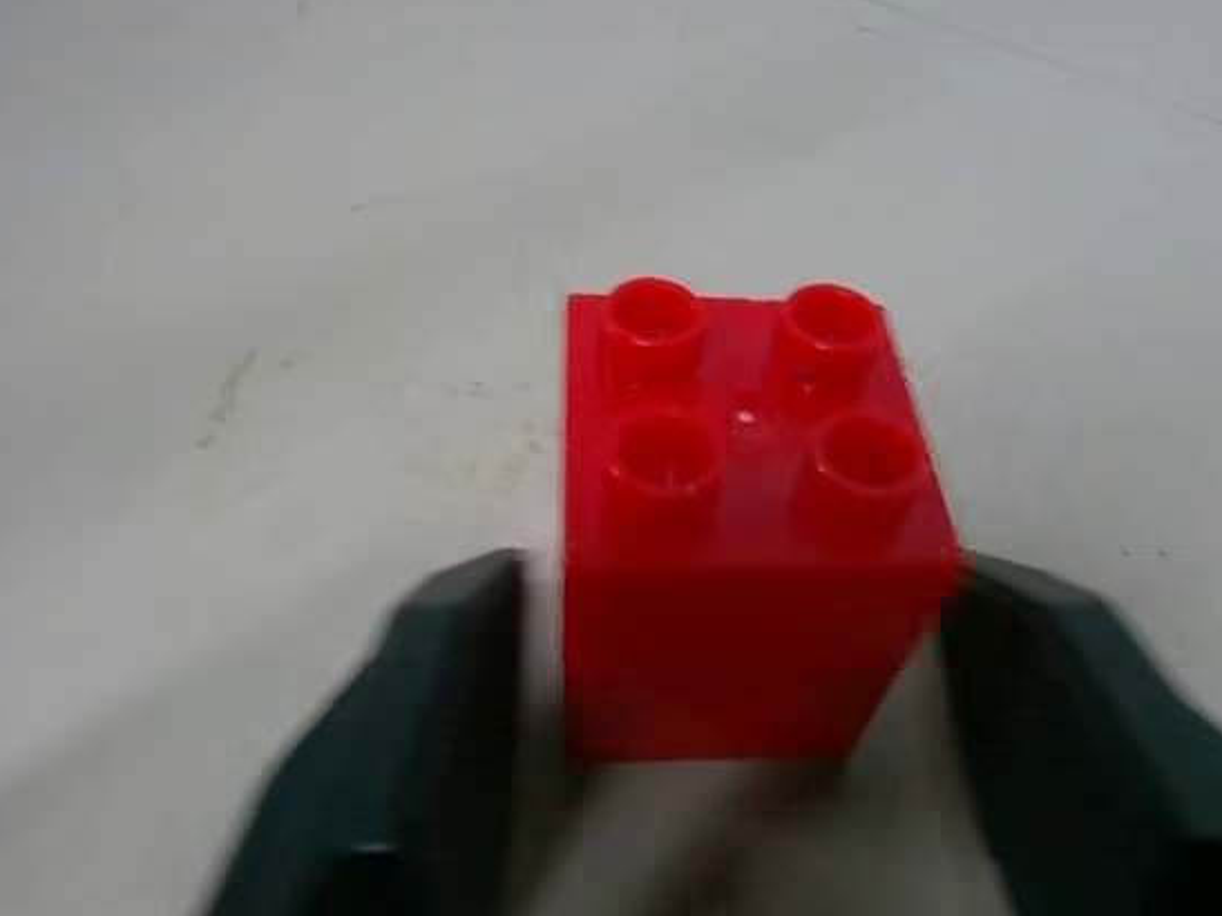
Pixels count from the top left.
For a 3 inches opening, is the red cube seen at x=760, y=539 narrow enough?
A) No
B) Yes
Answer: B
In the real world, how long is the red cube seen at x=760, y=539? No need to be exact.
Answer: 2 inches
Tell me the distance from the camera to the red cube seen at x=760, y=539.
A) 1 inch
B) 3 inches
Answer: B
